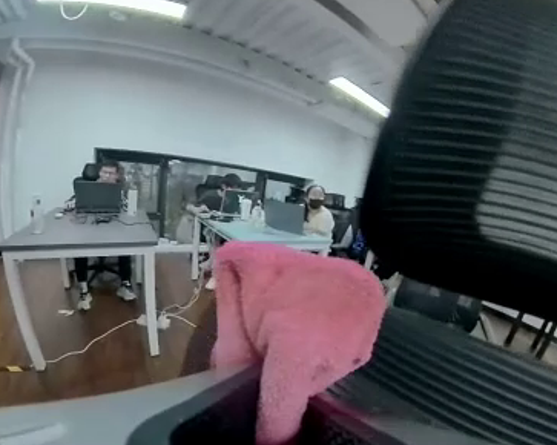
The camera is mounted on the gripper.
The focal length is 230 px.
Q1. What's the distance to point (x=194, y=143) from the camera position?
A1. 3.06m

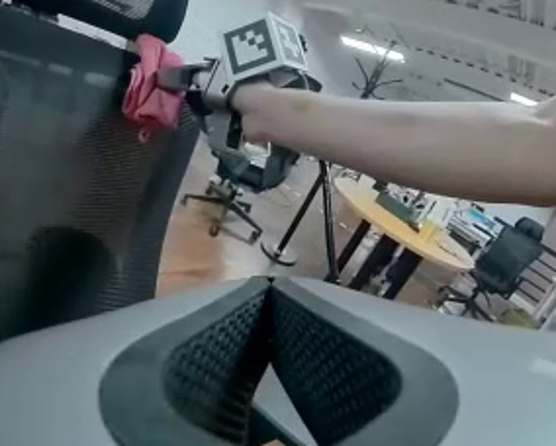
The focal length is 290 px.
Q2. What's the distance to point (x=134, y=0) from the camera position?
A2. 0.27m

